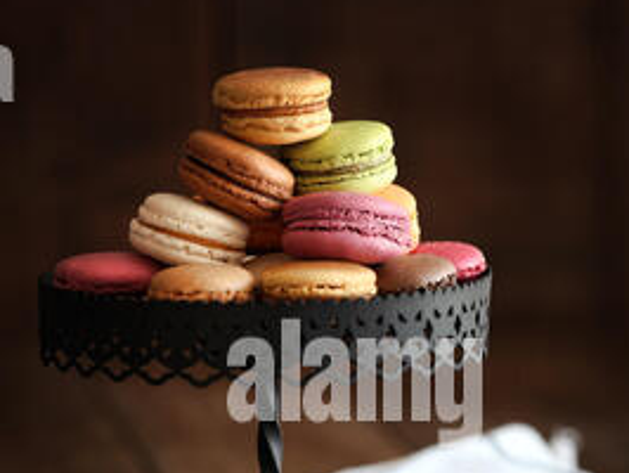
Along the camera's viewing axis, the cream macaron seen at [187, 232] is 1081 millimeters out.
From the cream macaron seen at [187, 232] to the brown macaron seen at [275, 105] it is 60 millimeters.
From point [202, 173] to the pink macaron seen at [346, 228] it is 65 millimeters.
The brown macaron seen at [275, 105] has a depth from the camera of 1090 millimeters.
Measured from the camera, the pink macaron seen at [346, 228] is 1072 millimeters away.
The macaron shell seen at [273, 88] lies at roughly 1088 millimeters from the camera.
